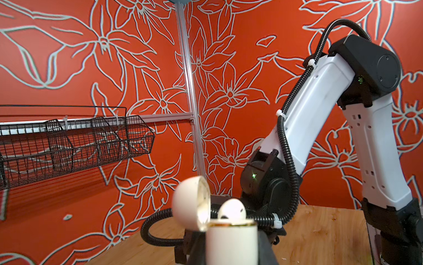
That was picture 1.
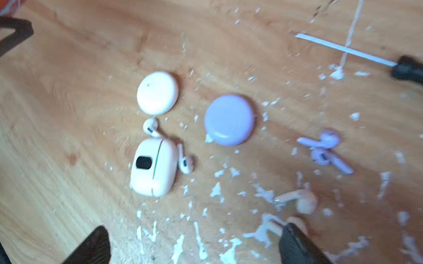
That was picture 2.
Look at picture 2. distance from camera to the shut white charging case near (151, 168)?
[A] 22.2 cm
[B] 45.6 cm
[A]
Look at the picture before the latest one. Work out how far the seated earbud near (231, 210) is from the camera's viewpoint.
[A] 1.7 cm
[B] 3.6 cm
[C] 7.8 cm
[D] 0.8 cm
[C]
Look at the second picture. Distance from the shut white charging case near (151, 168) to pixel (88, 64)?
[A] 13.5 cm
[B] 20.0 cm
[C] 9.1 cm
[B]
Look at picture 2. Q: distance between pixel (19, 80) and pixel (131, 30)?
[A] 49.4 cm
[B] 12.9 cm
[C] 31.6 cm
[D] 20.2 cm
[D]
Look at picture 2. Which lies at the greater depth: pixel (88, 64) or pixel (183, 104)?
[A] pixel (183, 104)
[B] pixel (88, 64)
[B]
